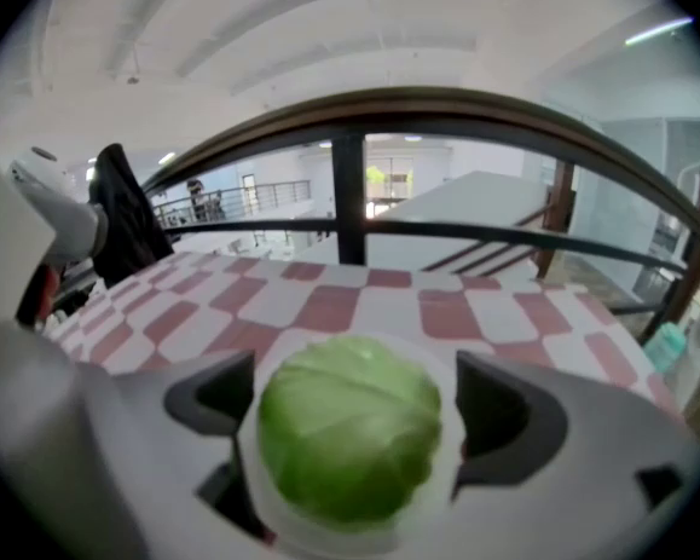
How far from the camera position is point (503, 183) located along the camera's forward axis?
3.832 ft

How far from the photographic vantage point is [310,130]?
0.25 metres

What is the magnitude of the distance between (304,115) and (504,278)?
1.97 meters

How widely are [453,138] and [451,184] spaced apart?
4.859 ft

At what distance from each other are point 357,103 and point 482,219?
1630mm

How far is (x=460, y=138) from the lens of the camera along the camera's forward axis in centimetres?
21.0

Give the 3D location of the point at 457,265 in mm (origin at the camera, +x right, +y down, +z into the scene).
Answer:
(999, -125, 1548)

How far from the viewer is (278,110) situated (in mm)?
237

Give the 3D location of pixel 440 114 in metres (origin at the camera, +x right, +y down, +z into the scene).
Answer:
(0.135, -0.240, 0.190)

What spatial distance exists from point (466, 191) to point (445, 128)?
1514 mm

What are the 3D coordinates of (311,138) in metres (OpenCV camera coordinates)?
(-0.068, -0.246, 0.262)

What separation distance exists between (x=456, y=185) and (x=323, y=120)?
1575mm

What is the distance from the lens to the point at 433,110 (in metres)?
0.19

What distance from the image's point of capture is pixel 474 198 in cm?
131.6

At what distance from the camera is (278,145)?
283mm

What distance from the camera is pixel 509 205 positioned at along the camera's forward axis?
120.7 centimetres

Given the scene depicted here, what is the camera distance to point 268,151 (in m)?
0.30
